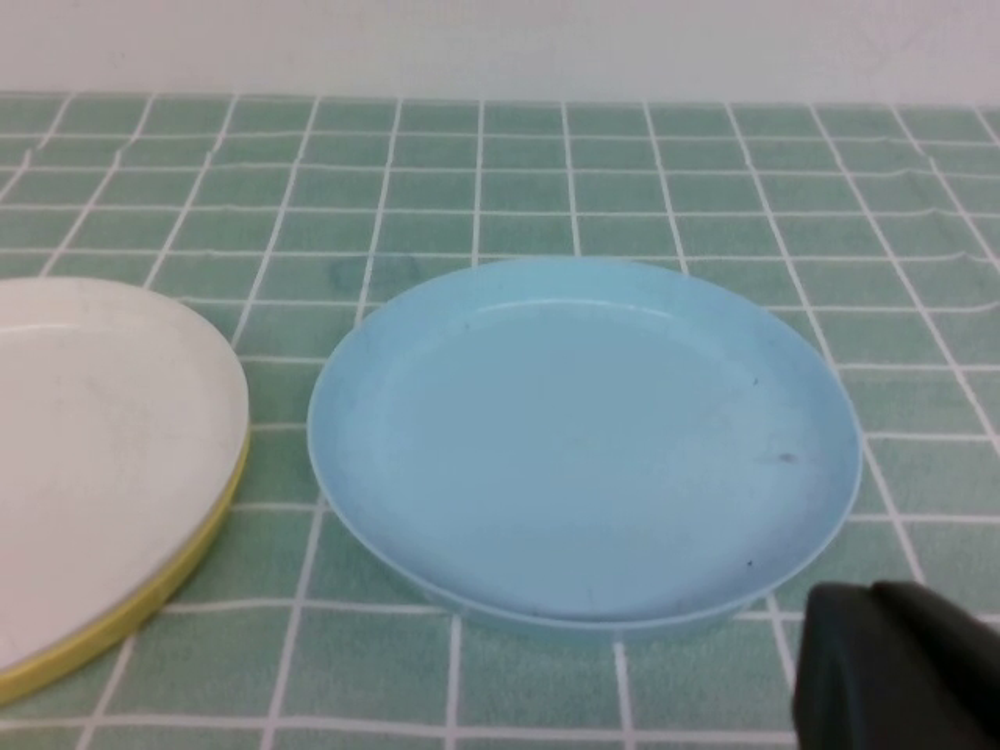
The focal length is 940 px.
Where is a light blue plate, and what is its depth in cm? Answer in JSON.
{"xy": [582, 439], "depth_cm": 34.3}
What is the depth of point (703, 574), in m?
0.298
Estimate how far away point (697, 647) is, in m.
0.281
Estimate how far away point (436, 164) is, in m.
0.487
